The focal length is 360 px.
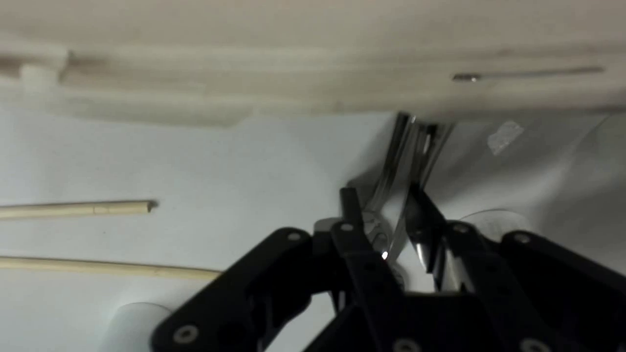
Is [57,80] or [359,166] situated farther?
[359,166]

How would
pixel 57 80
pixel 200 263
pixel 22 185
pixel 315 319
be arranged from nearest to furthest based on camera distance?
1. pixel 57 80
2. pixel 22 185
3. pixel 200 263
4. pixel 315 319

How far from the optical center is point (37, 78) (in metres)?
0.07

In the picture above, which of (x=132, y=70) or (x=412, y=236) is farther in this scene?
(x=412, y=236)

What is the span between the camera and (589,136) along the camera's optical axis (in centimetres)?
16.3

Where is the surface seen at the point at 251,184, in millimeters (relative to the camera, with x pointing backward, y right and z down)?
(-166, -30, 3)

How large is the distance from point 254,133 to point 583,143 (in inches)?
5.91

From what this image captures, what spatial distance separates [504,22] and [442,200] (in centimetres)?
11.4

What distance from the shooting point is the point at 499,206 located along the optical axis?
0.19 metres

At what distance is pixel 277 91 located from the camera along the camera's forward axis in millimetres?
72

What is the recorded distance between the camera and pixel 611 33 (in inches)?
3.06

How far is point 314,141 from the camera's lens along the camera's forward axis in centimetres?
15.3

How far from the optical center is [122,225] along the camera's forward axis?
0.18 meters

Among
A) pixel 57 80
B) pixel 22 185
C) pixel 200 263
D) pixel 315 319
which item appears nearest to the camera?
pixel 57 80

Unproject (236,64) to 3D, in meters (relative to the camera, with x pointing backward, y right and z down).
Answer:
(-0.073, -0.016, -0.023)

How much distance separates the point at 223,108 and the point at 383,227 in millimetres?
135

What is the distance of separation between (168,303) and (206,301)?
0.15 meters

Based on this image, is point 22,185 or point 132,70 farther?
point 22,185

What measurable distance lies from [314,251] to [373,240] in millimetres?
70

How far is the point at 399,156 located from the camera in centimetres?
16.0

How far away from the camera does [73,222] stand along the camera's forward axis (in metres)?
0.17

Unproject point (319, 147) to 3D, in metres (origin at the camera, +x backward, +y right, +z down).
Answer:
(-0.156, 0.002, -0.013)
